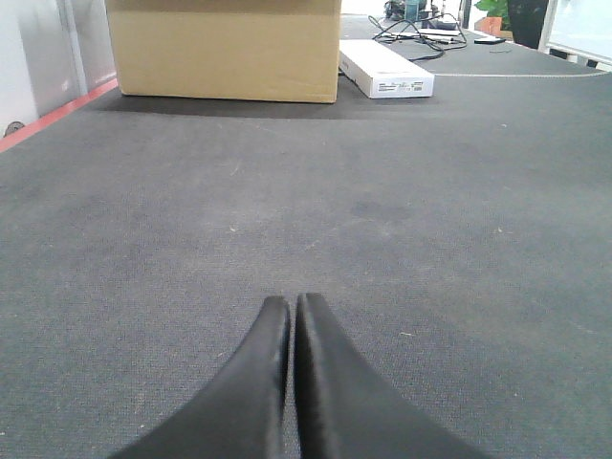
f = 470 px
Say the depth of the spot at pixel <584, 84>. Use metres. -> 1.183 metres
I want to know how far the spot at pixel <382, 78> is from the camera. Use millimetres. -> 1023 millimetres
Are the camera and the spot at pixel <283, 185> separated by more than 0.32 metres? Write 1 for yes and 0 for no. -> 1
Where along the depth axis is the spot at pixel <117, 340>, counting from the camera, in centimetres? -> 34.9 centimetres
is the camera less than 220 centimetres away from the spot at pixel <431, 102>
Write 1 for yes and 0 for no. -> 1
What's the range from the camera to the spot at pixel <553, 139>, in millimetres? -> 792 millimetres
